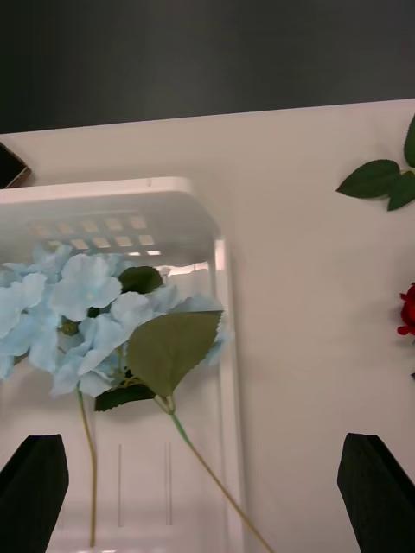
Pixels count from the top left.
From the camera, how far is the point at (79,270)? Reply in plain English.
Along the camera's viewing axis, the point at (79,270) is 29.2 cm out.
For this image, determine the depth of the point at (194,497). Reply in plain English.
The point at (194,497) appears at a camera distance of 33.0 cm.
From the camera's point of view, is the point at (94,448) or the point at (338,237) farther away? Reply in plain English.
For the point at (338,237) versus the point at (94,448), the deeper object is the point at (338,237).
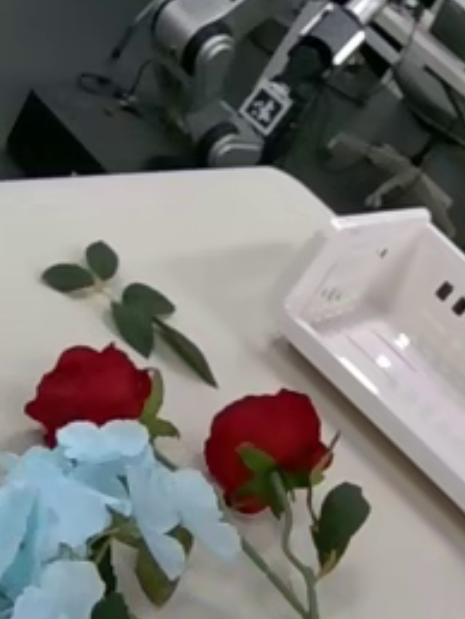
From the camera, how far is the point at (106,229)? Reply in plain English.
Along the camera's viewing axis, the point at (106,229) is 87.5 cm out.
For this image, determine the depth of the point at (391,169). Reply in plain English.
The point at (391,169) appears at a camera distance of 414.8 cm.
From the camera's point of view, is the point at (3,320) or the point at (164,166) farther away? Reply in plain English.
For the point at (164,166) versus the point at (3,320), the deeper object is the point at (164,166).
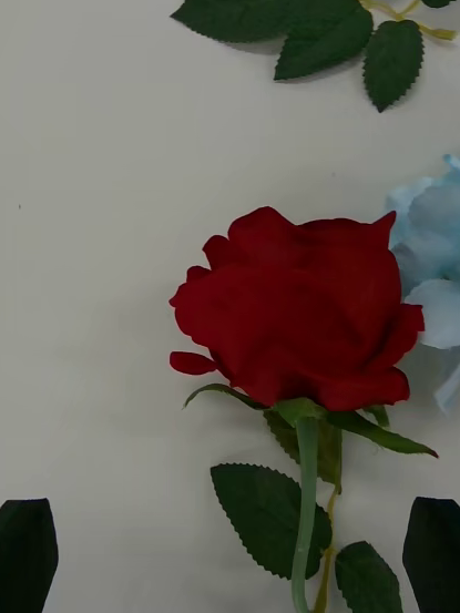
From the camera, how far is the point at (62,418)? Reply in plain English.
Along the camera's viewing axis, the point at (62,418) is 19.8 cm out.
For this image, determine the depth of the point at (179,222). Reply in plain English.
The point at (179,222) appears at a camera distance of 20.9 cm.
From the camera's point of view, is the point at (121,273) or the point at (423,241) farther away? Reply in plain English.
For the point at (423,241) versus the point at (121,273), the deeper object is the point at (121,273).
